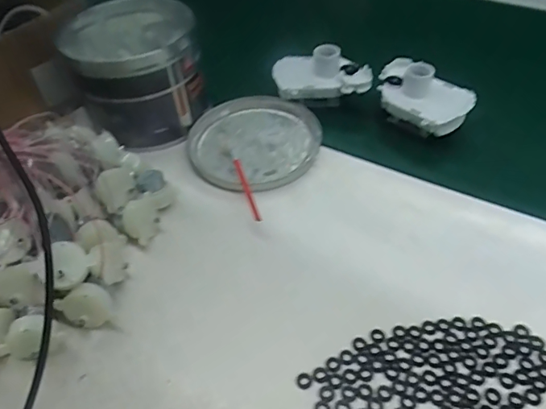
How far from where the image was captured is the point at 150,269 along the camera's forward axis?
371mm

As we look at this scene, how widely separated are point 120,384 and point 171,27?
373mm

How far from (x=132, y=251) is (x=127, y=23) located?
259mm

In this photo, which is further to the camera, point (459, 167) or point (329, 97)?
point (459, 167)

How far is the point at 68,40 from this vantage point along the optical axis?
0.486m

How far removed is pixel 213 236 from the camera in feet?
1.255

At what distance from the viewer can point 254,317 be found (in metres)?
0.343

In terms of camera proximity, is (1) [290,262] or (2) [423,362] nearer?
(2) [423,362]

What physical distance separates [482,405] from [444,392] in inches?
0.89

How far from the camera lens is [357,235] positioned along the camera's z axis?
0.376 meters

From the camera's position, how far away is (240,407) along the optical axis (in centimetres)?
29.5

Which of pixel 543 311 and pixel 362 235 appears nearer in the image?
pixel 543 311

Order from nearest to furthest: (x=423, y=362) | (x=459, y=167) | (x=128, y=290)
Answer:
(x=423, y=362) < (x=128, y=290) < (x=459, y=167)

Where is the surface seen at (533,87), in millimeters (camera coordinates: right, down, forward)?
(406, -183, 722)

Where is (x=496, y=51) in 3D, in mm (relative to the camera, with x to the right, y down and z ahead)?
(334, -229, 691)

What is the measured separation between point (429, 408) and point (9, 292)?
0.944 feet

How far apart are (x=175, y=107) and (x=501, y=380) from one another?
35.1 centimetres

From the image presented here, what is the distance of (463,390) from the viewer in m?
0.291

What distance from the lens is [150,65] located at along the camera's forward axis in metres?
0.408

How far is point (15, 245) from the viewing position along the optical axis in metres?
0.337

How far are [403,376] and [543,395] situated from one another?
8.4 cm

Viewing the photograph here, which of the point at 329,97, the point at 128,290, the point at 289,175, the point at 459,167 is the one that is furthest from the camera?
the point at 459,167

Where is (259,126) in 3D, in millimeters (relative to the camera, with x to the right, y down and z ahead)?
(-14, -81, 478)
